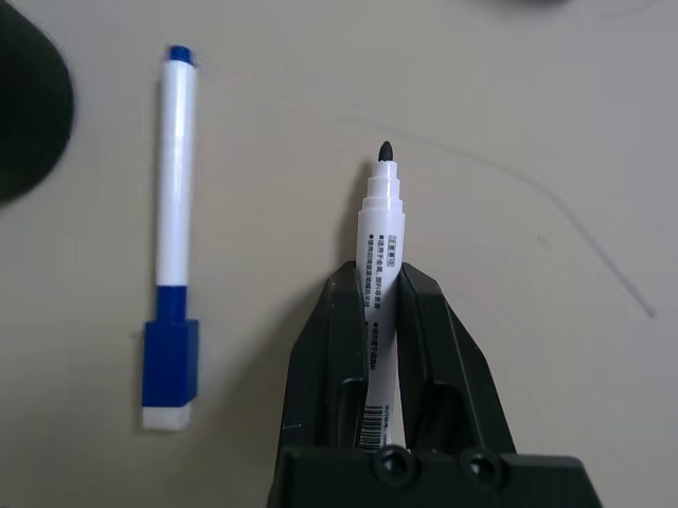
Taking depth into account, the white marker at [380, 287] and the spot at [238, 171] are 6 cm apart.
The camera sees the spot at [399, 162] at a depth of 13 cm.
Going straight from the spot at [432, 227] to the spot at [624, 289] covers 6 cm.
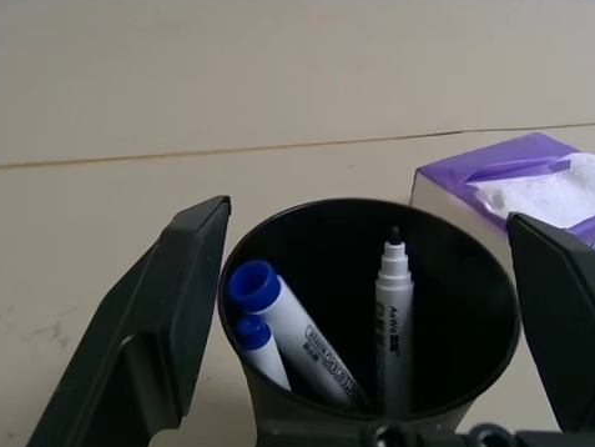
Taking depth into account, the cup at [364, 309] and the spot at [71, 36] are 62 cm apart.
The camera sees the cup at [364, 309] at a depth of 17 cm.
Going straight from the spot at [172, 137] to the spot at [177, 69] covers 16 cm.
